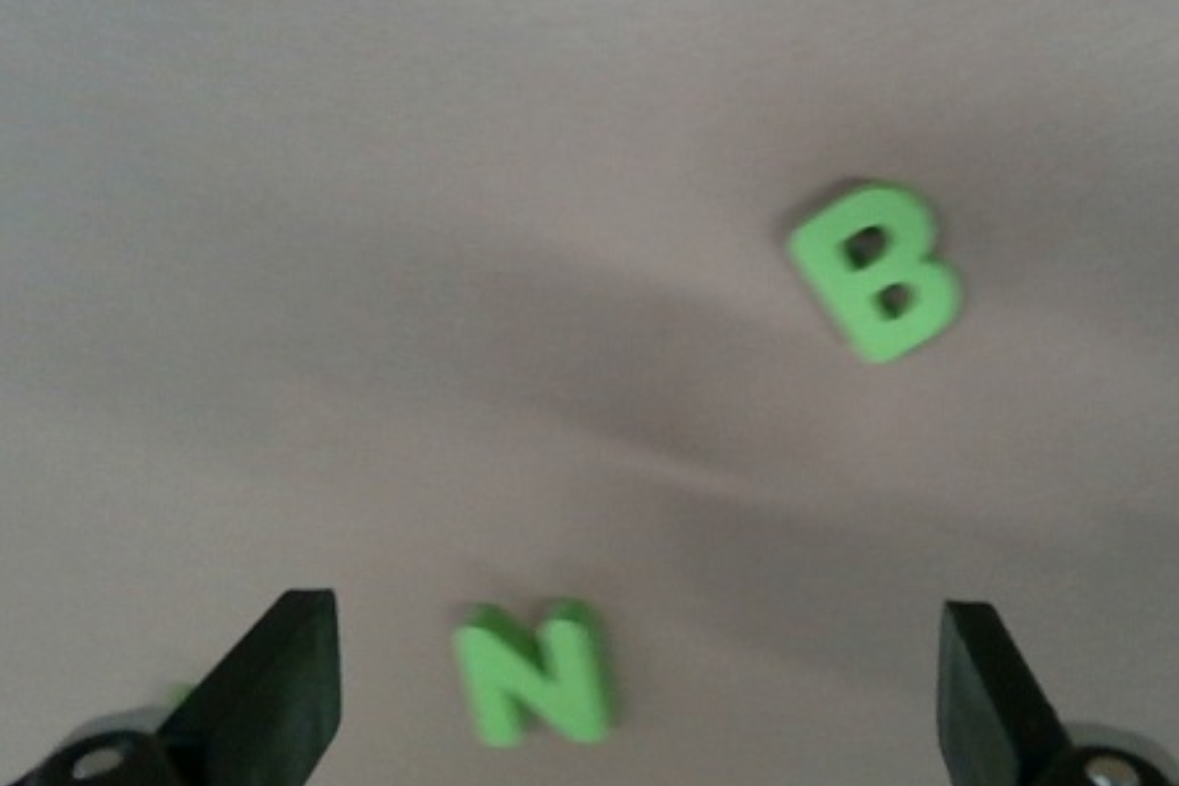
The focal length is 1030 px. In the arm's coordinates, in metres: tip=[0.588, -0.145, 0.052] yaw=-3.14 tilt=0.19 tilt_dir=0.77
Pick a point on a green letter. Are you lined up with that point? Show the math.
Green letter: at (863, 257)
Spot straight below the gripper: (691, 497)
Gap right in the picture ≈ 0.035 m
Gap up in the picture ≈ 0.053 m
Picture right, in the arm's axes = (cos(yaw), sin(yaw)) = (cos(-3.14), sin(-3.14)) = (-1.000, -0.002)
Picture up, in the arm's axes = (-sin(yaw), cos(yaw)) = (0.002, -1.000)
Move = gap right · picture right + gap up · picture up = 0.035 · (-1.000, -0.002) + 0.053 · (0.002, -1.000) = (-0.035, -0.053) m
Goal = tip + move = (0.588, -0.145) + (-0.035, -0.053) = (0.553, -0.198) m
Length of the move = √((-0.035)² + (-0.053)²) = 0.064 m
Lined up (within 0.02 m)? 0.064 ≥ 0.02, so no
